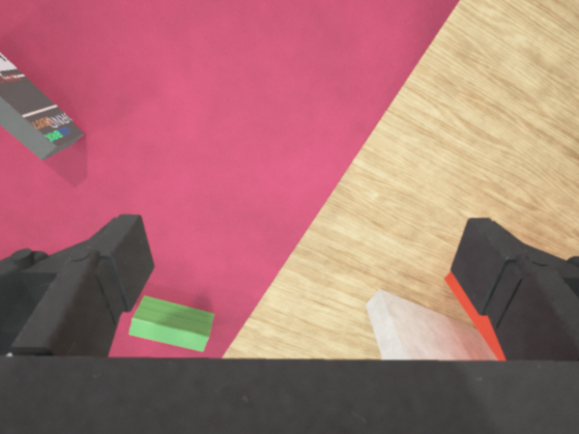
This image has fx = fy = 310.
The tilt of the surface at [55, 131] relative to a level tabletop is 90 degrees.
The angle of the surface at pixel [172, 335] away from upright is 89 degrees.
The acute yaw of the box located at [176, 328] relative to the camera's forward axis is 66 degrees.
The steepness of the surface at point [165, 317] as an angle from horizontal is 90 degrees.
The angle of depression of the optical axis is 59 degrees.
